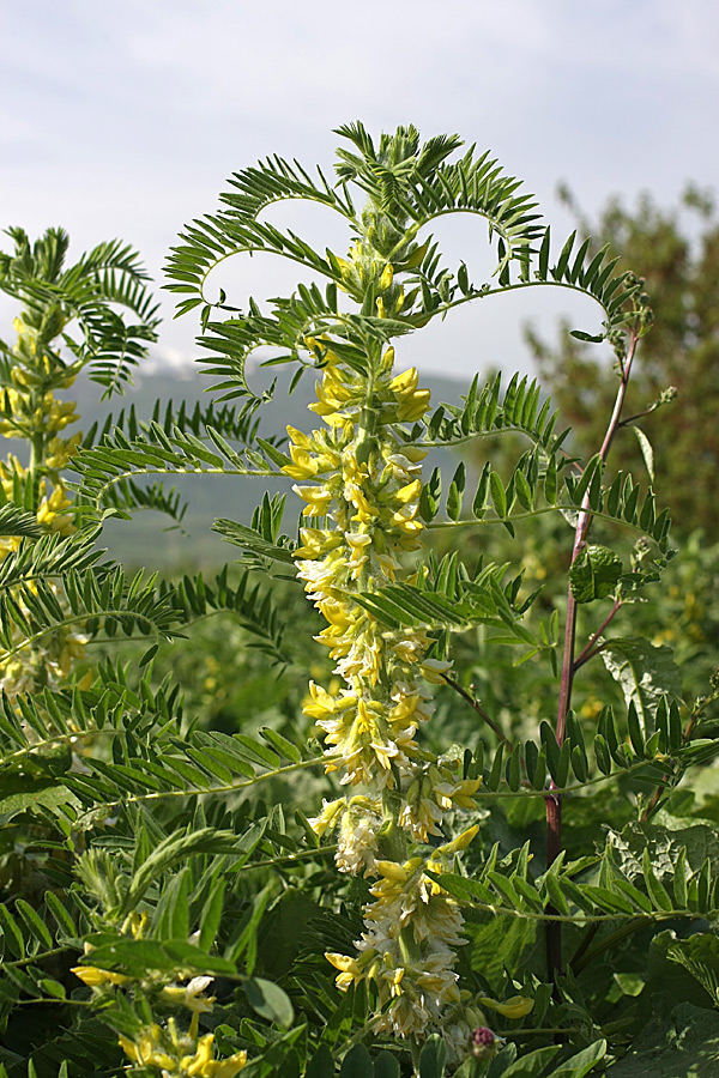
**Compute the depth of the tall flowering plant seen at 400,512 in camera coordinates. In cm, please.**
60.6 cm from the camera.

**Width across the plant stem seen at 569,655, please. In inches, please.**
It's about 0.2 in across.

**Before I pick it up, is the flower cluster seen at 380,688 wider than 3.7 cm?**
Yep.

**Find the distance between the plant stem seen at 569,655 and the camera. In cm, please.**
Estimated at 72.6 cm.

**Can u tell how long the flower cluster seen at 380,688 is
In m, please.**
It's 0.344 m long.

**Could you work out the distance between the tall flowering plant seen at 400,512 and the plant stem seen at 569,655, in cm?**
It's about 16.9 cm.

